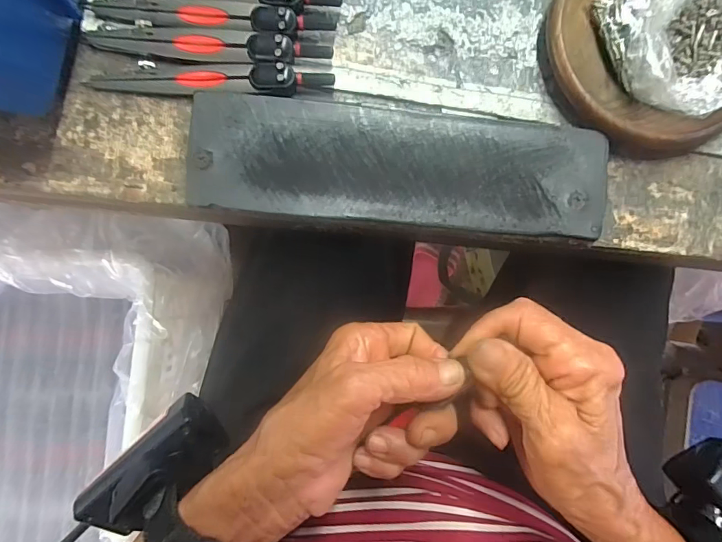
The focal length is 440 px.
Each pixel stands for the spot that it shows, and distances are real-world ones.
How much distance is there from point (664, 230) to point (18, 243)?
1.504 ft

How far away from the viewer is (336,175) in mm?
222

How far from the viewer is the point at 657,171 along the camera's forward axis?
24.2 centimetres

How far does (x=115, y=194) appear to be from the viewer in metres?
0.229

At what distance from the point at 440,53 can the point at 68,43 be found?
0.642 feet

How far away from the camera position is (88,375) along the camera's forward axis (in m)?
0.557

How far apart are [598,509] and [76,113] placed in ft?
1.032

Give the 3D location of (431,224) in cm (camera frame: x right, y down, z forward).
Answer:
(3.6, -2.4, 22.3)

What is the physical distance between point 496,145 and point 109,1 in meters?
0.216

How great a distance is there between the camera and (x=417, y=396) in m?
0.195

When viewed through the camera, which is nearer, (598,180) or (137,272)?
(598,180)

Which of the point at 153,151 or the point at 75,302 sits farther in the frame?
the point at 75,302

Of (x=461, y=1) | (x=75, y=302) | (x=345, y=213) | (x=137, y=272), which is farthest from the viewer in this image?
(x=75, y=302)

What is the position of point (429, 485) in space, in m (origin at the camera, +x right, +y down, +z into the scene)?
(0.041, 0.130, 0.266)

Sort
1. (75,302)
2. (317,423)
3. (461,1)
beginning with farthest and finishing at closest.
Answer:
(75,302) → (461,1) → (317,423)

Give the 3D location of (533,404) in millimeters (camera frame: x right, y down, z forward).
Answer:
(76, 59, 193)

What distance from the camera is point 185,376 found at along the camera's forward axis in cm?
41.1

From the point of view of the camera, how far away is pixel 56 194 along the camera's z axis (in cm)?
22.7

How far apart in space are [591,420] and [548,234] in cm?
9.2

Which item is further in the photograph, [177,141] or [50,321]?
[50,321]

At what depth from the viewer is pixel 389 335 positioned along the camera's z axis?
9.06 inches

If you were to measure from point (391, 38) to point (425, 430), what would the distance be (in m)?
0.205

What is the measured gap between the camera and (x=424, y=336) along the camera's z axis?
0.777 ft
